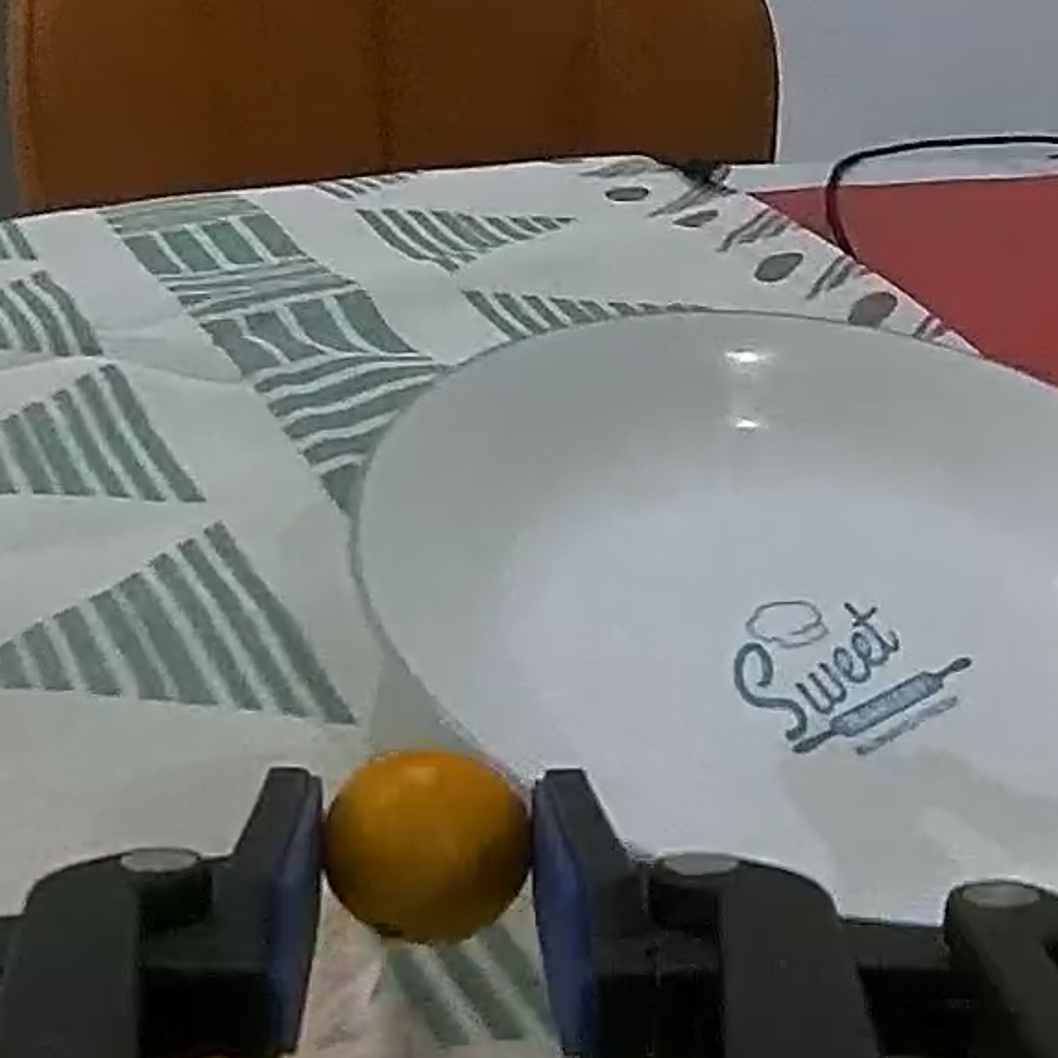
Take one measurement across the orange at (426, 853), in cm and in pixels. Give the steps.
True size ≈ 2.0 cm
Edge pixels: (426, 750), (426, 942)
Apparent size = 942 − 750 = 192 px
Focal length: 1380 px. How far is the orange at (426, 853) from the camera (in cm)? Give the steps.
Depth = focal length × true size ÷ apparent size = 1380 × 2.0 ÷ 192 = 14.4 cm
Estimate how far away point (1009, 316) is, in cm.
48.4
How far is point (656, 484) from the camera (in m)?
0.334
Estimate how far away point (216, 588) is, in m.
0.307
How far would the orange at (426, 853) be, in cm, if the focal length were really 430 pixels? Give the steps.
Depth = focal length × true size ÷ apparent size = 430 × 2.0 ÷ 192 = 4.5 cm
